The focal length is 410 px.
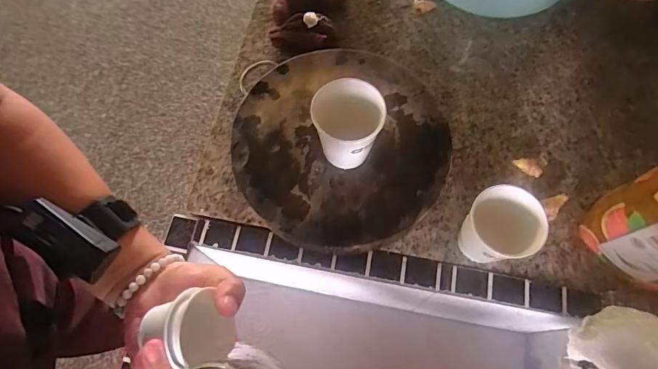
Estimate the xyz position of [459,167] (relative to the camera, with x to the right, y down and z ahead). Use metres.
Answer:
(0.167, -0.022, 0.531)

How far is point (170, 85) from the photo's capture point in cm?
146.6

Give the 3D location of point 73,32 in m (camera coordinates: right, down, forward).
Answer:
(-0.963, -0.573, 1.545)

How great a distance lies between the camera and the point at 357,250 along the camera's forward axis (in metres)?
0.47

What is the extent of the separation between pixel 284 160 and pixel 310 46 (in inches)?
6.59

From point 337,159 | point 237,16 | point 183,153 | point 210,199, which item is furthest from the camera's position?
point 237,16

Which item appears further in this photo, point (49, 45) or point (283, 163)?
point (49, 45)

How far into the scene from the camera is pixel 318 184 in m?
0.48

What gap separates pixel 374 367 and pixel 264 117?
42.5 centimetres

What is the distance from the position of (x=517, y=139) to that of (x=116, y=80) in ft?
4.65

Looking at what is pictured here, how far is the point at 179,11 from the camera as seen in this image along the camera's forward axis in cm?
157.4

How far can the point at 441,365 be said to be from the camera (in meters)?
0.65

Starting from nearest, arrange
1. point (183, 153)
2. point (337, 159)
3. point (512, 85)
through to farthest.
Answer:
point (337, 159), point (512, 85), point (183, 153)

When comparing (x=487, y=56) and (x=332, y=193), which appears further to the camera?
(x=487, y=56)

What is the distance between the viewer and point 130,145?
1.41 meters

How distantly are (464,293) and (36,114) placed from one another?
0.45m

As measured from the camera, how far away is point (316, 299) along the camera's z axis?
0.67 meters

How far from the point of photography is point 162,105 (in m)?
1.44

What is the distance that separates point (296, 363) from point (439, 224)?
1.092ft

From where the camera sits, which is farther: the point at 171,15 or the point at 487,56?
the point at 171,15

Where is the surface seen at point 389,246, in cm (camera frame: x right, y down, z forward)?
(7.2, 7.4, 49.6)

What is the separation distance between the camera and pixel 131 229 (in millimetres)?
351

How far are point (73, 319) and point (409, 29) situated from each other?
66.9cm
